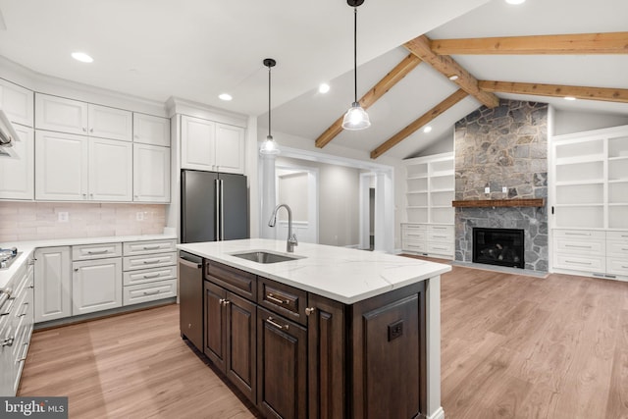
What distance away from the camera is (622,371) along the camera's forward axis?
7.30 ft

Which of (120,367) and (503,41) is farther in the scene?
(503,41)

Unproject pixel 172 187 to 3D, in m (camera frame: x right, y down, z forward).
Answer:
(-1.89, -0.29, 3.93)

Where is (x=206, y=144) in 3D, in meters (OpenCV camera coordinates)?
(-1.47, -0.88, 4.03)

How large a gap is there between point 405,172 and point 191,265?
22.4 feet

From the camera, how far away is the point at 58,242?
10.0 feet

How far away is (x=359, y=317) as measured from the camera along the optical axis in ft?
4.07

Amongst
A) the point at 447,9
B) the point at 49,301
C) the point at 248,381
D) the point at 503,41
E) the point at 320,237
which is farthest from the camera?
the point at 320,237

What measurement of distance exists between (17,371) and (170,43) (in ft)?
8.82

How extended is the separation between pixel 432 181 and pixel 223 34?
21.2 feet

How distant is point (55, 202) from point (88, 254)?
806 millimetres

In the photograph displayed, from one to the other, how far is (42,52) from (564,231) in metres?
7.88

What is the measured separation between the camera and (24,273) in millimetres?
2176

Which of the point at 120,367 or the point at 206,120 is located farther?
the point at 206,120

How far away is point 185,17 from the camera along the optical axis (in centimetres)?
224

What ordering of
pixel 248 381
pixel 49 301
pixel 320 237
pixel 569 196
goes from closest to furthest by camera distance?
pixel 248 381, pixel 49 301, pixel 569 196, pixel 320 237

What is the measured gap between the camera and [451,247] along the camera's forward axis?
7.12m

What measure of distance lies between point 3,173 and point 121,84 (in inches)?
56.4

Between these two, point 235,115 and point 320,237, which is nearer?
point 235,115

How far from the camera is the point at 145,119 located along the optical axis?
382 centimetres

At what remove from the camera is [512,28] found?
11.2 feet

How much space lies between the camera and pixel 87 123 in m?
3.40

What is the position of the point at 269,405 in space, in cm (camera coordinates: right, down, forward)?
(-24, 105, 159)
